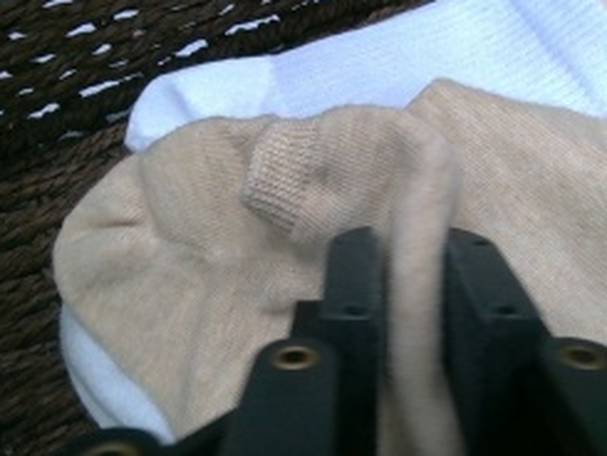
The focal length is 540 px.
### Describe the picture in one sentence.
A dark gripper pinches a fold of beige knit fabric that looks like a sock, with similar white fabric beneath it on a dark brown woven surface.

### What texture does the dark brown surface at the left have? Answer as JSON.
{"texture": "woven"}

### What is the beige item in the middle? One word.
Sock

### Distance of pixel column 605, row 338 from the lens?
117 mm

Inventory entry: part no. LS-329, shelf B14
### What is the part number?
LS-329

